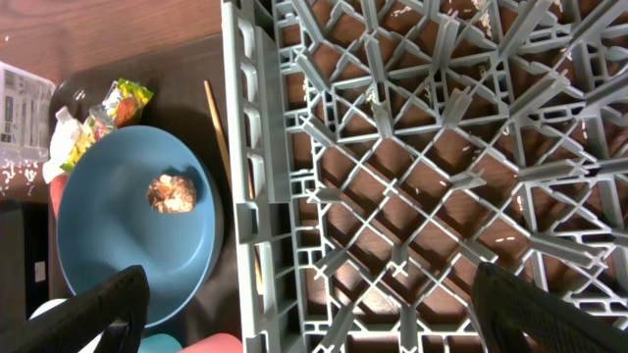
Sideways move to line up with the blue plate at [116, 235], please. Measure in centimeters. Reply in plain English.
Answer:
It comes to 23.2 cm to the left.
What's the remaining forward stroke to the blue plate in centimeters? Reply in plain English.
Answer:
23.7 cm along the approach axis.
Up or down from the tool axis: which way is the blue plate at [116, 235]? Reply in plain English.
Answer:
Go down.
